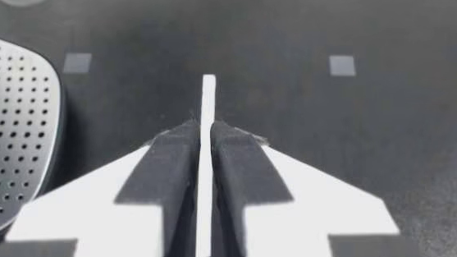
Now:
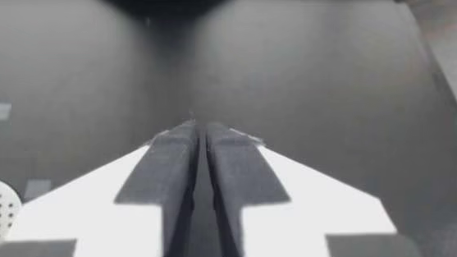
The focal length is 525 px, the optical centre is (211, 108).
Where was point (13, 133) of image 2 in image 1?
[51, 1]
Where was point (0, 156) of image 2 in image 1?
[37, 26]
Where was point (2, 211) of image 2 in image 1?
[38, 86]
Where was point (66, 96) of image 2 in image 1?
out of view
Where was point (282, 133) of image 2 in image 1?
[355, 8]
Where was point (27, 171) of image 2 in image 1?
[66, 43]
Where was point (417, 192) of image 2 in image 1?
out of view
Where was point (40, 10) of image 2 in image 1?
out of view
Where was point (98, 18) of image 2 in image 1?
out of view
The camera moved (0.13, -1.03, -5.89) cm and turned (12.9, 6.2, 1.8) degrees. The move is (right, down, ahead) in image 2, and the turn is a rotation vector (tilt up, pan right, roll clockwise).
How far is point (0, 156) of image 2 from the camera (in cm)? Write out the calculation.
Same point in image 1: (37, 26)
Lens distortion: small
Corrected for the turn = (37, 26) rotated by (-12.9, -6.2, -1.8) degrees = (-28, 151)
Disparity in x = -28 − 0 = -28 px
Pixels from centre = -28 − 211 = -239 px
Depth = (focal length × move right − pixels from centre × move ahead) / disparity = (525 × 0.13 − (-239) × (-5.89)) / (-28) = (68.25 − 1407.71) / (-28) = -1339.46 / (-28) = 47.8 cm
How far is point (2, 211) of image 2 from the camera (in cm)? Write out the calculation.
Same point in image 1: (38, 86)
Lens distortion: small
Corrected for the turn = (38, 86) rotated by (-12.9, -6.2, -1.8) degrees = (-30, 214)
Disparity in x = -30 − 2 = -32 px
Pixels from centre = -30 − 211 = -241 px
Depth = (focal length × move right − pixels from centre × move ahead) / disparity = (525 × 0.13 − (-241) × (-5.89)) / (-32) = (68.25 − 1419.49) / (-32) = -1351.24 / (-32) = 42.2 cm
